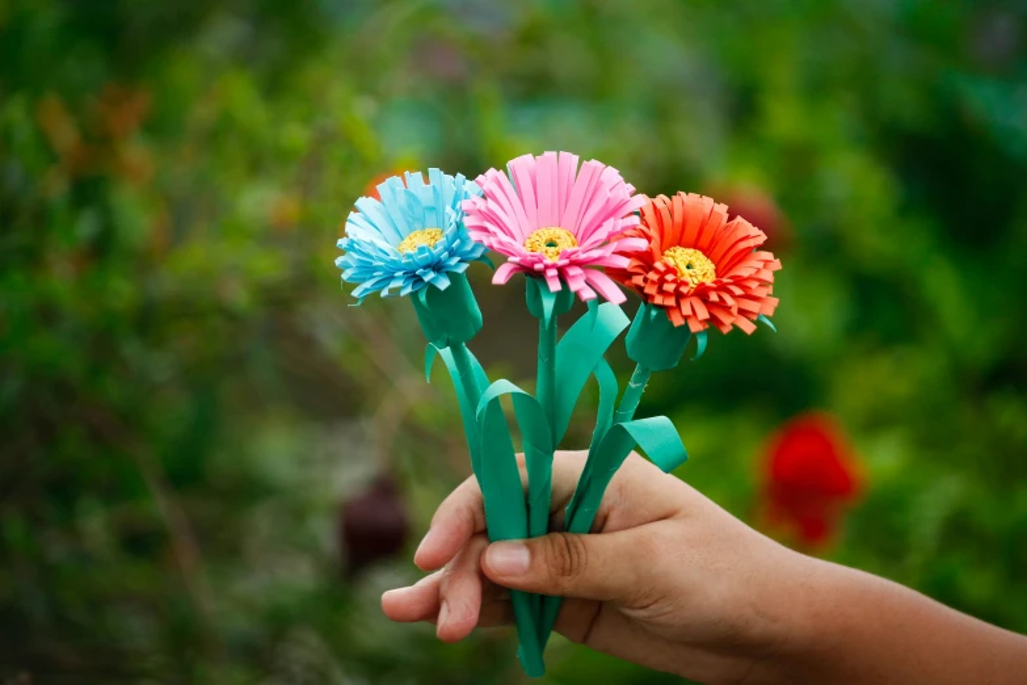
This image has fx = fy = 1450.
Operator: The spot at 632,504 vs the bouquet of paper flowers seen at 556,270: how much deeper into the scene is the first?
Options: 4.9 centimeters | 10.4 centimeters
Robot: 10.4 centimeters
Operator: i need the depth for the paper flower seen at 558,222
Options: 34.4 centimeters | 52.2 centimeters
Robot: 52.2 centimeters
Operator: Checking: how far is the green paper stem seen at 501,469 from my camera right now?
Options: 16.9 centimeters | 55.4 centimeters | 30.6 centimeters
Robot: 55.4 centimeters
